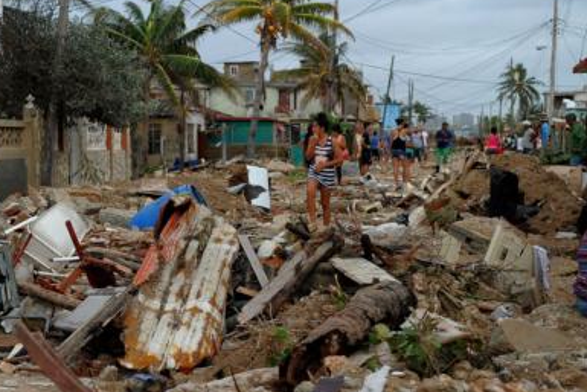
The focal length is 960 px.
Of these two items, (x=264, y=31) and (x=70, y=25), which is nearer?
(x=70, y=25)

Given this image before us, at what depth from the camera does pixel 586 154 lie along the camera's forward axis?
27338 millimetres

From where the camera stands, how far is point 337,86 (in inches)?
2263

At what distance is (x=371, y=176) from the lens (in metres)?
30.4

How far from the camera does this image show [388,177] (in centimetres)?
3082

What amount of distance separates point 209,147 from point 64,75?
89.6 ft

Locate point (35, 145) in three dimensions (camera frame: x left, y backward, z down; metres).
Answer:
(6.24, -22.98, -1.24)

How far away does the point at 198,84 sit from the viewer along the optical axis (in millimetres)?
48129

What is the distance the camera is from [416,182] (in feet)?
86.0

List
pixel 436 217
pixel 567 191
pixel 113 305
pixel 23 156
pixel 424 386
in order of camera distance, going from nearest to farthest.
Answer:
pixel 424 386
pixel 113 305
pixel 436 217
pixel 567 191
pixel 23 156

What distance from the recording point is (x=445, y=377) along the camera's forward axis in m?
5.77

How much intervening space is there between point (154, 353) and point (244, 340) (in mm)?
860

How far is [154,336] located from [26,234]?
11.3 ft

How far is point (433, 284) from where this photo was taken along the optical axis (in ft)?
29.6

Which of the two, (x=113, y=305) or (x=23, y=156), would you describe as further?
(x=23, y=156)

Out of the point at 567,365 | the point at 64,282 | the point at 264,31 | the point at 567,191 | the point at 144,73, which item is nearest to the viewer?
the point at 567,365

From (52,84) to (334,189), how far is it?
7.60m

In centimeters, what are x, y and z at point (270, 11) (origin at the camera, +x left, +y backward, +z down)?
(95, -3916, -735)

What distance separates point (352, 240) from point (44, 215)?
139 inches

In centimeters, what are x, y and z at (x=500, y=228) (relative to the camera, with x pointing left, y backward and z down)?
(-228, -1098, 36)

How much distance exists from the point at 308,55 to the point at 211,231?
47727mm

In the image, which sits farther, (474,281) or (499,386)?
(474,281)

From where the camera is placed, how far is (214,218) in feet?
28.3
